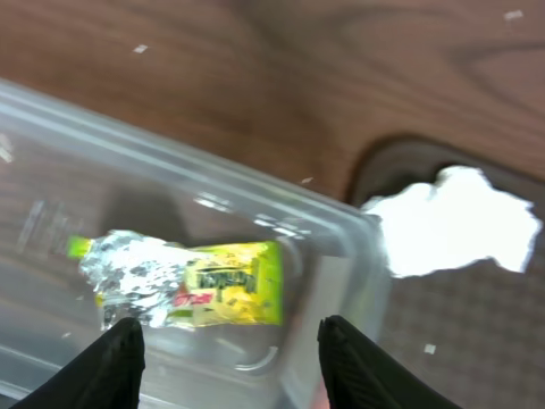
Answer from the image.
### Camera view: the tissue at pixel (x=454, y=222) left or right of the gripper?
right

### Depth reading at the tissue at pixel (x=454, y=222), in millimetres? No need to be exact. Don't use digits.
two hundred sixty-four millimetres

